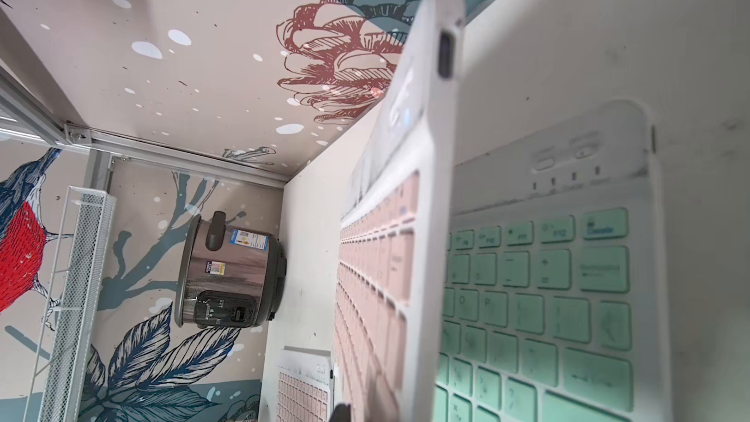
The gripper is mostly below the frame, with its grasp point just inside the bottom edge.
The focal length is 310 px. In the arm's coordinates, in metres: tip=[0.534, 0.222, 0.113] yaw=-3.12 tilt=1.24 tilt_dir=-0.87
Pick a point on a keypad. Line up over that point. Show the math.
Keypad: pixel (537, 340)
Going straight down, the gripper lands at: (525, 408)
Offset right in the picture ≈ 0.011 m
Offset up in the picture ≈ 0.024 m
Picture right, in the arm's axes = (cos(yaw), sin(yaw)) = (cos(-3.12), sin(-3.12)) = (-1.000, -0.022)
Picture up, in the arm's axes = (-sin(yaw), cos(yaw)) = (0.022, -1.000)
Move = offset right × picture right + offset up × picture up = 0.011 × (-1.000, -0.022) + 0.024 × (0.022, -1.000) = (-0.010, -0.024) m
Target = tip + move = (0.534, 0.222) + (-0.010, -0.024) = (0.524, 0.198) m
Distance to move = √((-0.010)² + (-0.024)²) = 0.026 m
Lined up before moving (within 0.02 m)? 0.026 ≥ 0.02, so no
